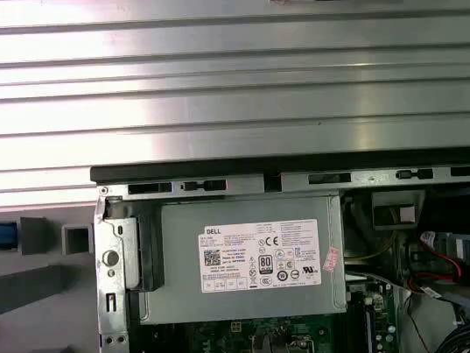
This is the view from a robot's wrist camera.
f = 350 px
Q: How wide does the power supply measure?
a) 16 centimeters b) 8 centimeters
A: b)
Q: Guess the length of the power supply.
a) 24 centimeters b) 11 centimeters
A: b)
